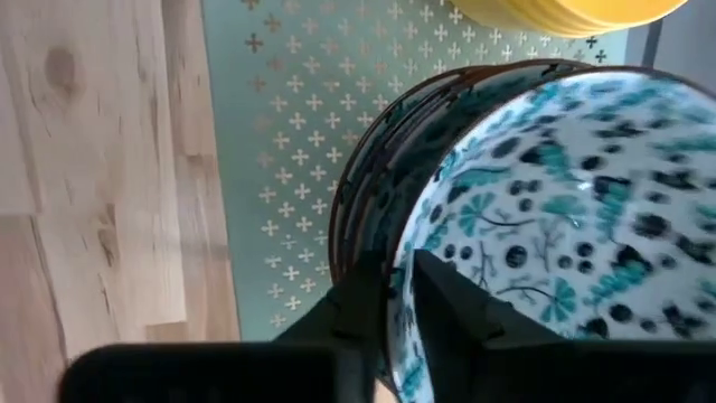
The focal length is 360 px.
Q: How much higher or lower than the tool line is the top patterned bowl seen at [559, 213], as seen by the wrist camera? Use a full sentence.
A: In the tool frame, the up-or-down offset from the tool line to the top patterned bowl seen at [559, 213] is 1 millimeter up.
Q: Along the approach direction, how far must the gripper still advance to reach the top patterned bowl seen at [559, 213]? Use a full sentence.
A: In the gripper's forward direction, the gap from the tips to the top patterned bowl seen at [559, 213] measures 38 millimeters.
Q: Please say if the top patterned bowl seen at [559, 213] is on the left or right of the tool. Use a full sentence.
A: To line up with the top patterned bowl seen at [559, 213], the gripper must shift right.
